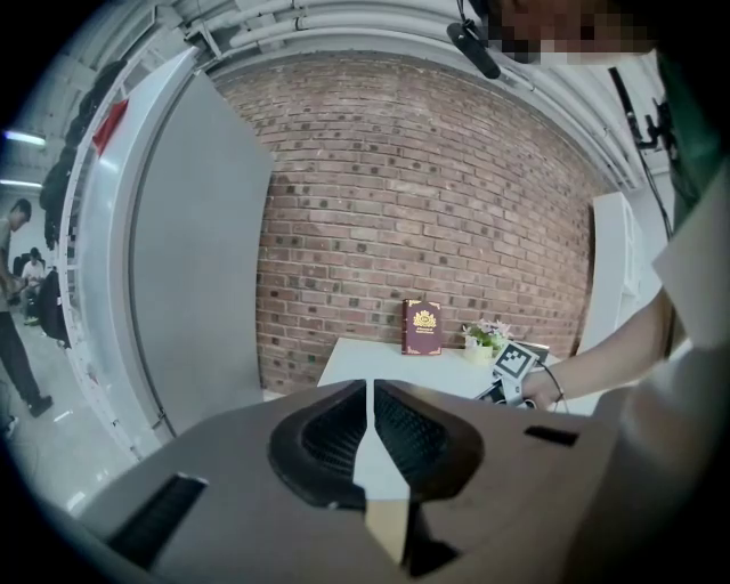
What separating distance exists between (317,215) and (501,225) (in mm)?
885

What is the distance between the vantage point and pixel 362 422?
0.094 metres

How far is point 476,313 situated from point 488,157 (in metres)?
0.822

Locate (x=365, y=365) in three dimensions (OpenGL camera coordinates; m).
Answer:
(-0.005, -0.253, -0.555)

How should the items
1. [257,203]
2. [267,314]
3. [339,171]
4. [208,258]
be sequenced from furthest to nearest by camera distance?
1. [267,314]
2. [339,171]
3. [257,203]
4. [208,258]

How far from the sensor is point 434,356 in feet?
2.184

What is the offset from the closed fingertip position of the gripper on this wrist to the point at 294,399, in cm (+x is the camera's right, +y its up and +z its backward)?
(-4.2, 0.2, 4.1)

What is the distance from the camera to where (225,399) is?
0.453 m

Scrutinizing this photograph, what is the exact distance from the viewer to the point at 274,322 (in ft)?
2.443

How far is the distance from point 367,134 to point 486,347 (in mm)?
1080

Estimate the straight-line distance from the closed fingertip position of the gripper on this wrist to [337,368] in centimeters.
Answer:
45.9

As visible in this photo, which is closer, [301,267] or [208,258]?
[208,258]

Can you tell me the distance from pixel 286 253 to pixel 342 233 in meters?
0.263

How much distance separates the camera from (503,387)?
0.746 feet

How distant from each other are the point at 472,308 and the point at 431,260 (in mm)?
317

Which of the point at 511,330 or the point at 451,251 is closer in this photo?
the point at 451,251

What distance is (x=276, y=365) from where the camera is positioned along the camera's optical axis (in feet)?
2.537

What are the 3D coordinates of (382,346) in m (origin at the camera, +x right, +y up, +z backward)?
(0.068, -0.240, -0.725)

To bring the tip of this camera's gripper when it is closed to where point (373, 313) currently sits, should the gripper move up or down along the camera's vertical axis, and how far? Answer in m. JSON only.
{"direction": "down", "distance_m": 0.043}

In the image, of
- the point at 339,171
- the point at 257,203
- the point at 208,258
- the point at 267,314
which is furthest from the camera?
the point at 267,314

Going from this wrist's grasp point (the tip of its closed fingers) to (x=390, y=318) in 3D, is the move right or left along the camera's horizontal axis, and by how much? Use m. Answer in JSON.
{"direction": "right", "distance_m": 0.097}

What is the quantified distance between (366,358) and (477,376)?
16.32 inches

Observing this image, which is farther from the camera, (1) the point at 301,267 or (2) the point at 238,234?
(1) the point at 301,267

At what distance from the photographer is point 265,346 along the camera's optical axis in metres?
0.759

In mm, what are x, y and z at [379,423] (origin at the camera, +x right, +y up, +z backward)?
(8, -86, -95)

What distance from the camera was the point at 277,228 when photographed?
69.2cm

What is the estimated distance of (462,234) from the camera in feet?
2.316
